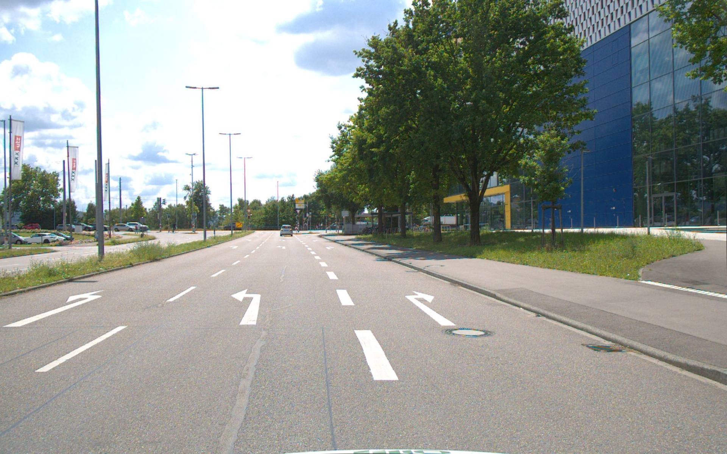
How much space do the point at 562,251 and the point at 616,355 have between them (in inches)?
660

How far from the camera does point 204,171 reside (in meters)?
49.4

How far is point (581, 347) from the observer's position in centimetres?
815

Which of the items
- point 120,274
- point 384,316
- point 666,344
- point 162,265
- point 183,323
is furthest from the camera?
point 162,265

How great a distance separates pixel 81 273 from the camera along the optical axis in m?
17.7

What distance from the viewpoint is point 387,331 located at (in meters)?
9.13

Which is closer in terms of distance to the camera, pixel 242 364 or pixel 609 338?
pixel 242 364

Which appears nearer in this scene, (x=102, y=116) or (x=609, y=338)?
(x=609, y=338)

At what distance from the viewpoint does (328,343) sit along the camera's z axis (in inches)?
316

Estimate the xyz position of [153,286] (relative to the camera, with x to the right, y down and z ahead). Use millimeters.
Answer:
(-5414, 1521, 15367)

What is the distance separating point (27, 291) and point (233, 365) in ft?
30.9

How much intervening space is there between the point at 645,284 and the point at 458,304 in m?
4.56

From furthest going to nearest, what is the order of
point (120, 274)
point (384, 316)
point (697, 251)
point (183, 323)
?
point (697, 251), point (120, 274), point (384, 316), point (183, 323)

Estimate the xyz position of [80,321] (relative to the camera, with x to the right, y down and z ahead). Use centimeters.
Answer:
(-458, 149, 971)

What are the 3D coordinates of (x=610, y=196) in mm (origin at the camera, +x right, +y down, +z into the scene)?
(19910, -2102, 50534)

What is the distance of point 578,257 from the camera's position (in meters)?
20.3

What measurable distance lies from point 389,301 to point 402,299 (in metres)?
0.60

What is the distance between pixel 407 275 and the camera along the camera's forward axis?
67.1 feet

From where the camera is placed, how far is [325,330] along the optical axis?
8.88m

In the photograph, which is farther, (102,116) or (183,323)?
(102,116)

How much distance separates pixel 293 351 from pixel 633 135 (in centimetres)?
4667

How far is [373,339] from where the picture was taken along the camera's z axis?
8395 mm

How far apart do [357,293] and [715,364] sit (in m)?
8.77
